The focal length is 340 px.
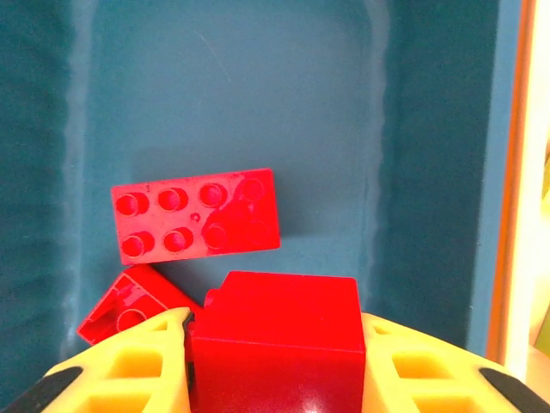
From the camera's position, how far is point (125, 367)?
0.064 m

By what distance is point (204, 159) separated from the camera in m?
0.149

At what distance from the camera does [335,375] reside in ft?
0.212

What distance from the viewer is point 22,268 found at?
0.127 metres

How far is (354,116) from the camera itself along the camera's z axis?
0.483 ft

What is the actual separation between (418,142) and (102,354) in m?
0.117

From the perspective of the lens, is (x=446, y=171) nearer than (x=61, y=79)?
Yes

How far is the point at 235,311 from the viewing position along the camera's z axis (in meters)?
0.074

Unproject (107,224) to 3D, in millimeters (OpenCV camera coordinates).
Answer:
(-76, 10, 150)

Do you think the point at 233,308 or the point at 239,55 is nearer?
the point at 233,308

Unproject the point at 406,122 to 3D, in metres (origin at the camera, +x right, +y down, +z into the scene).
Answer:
(0.051, -0.032, 0.134)

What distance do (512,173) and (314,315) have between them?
64 millimetres

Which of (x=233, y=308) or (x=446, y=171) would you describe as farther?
(x=446, y=171)

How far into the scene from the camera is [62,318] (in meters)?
0.146

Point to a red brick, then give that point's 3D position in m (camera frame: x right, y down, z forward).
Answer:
(275, 314), at (-0.001, 0.024, 0.073)

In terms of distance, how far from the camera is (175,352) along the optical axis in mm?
68

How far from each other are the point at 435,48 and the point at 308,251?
9.2 cm
